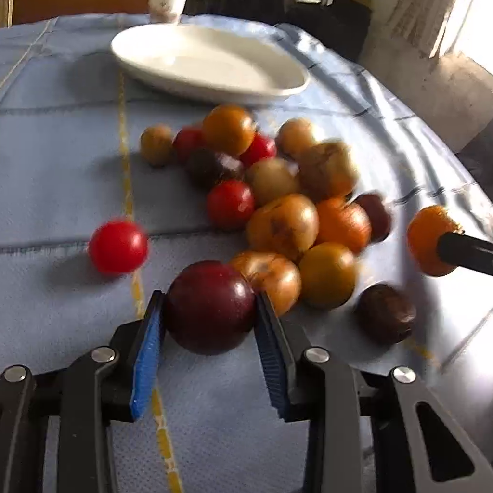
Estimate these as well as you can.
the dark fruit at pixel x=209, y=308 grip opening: 3.8 centimetres
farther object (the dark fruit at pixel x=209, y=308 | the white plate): The white plate
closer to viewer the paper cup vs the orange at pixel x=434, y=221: The orange
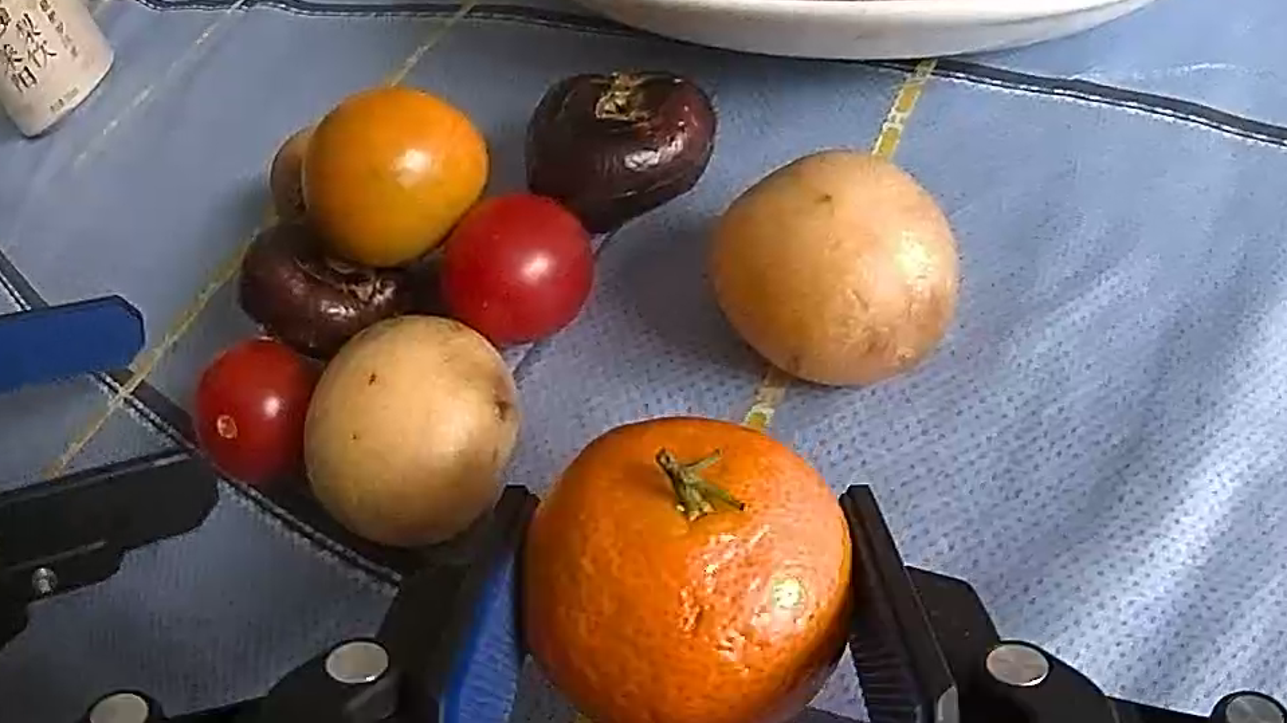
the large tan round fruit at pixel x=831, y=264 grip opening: 4.3 centimetres
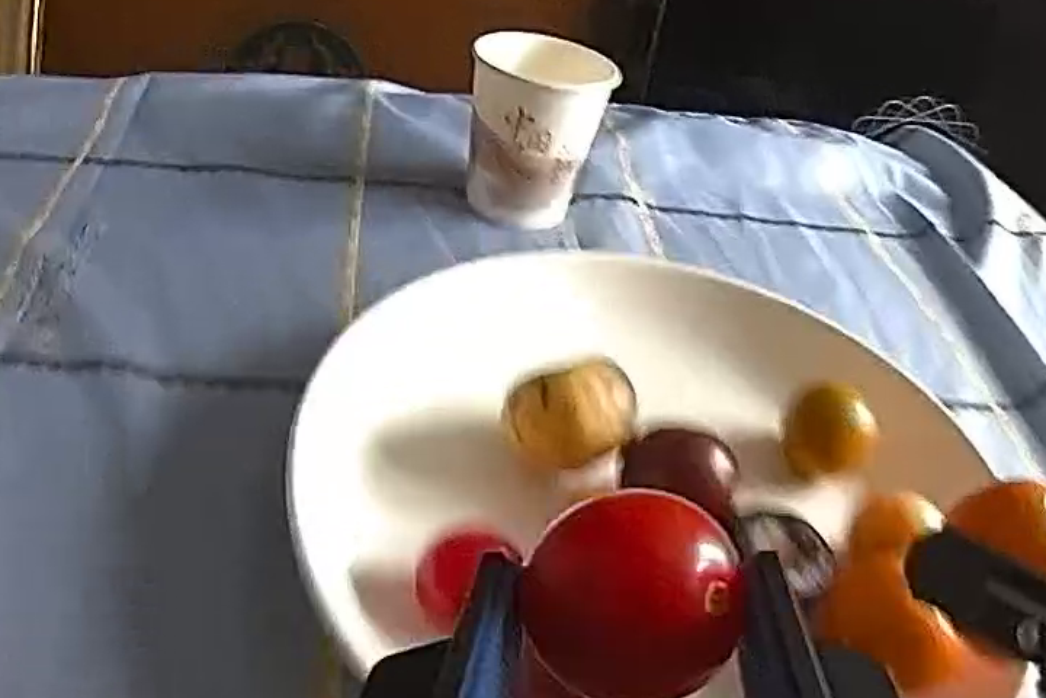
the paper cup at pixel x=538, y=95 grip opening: 6.1 centimetres
